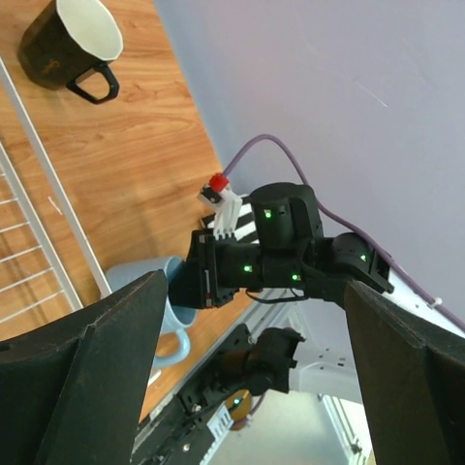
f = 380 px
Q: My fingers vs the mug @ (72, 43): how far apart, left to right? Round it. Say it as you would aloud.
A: left by twenty-one centimetres
